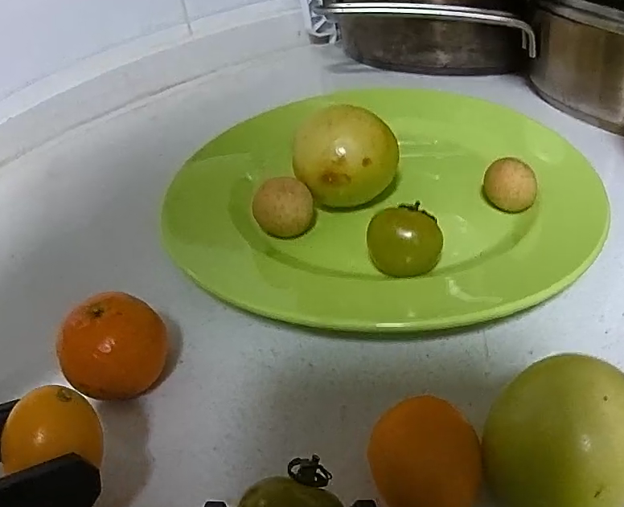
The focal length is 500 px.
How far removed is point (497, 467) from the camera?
0.375ft

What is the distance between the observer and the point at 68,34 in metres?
0.415

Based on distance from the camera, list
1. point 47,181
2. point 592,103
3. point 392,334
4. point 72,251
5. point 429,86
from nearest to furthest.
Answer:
point 392,334 → point 72,251 → point 592,103 → point 47,181 → point 429,86

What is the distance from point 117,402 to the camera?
17.4 centimetres

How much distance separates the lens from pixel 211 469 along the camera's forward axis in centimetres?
14.7

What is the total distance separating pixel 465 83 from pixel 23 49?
40.0 centimetres

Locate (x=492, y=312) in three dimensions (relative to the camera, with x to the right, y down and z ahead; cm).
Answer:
(6.1, 1.8, 16.0)

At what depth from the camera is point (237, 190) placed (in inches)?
10.39

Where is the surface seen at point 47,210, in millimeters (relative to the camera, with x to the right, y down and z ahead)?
(-184, -39, 317)

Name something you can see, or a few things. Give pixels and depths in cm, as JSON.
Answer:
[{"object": "orange fruit", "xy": [424, 458], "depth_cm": 11.5}, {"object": "big pale green fruit", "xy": [568, 444], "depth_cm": 10.0}]

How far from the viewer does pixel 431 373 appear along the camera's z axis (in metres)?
0.167

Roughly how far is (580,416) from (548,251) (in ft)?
0.331

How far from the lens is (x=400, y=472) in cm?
11.5

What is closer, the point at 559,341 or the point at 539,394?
the point at 539,394

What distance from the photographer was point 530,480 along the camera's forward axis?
105 millimetres

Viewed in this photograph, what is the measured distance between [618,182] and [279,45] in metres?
0.385

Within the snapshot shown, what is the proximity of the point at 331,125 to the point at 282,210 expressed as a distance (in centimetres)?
4.6

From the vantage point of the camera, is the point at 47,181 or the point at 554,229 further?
the point at 47,181
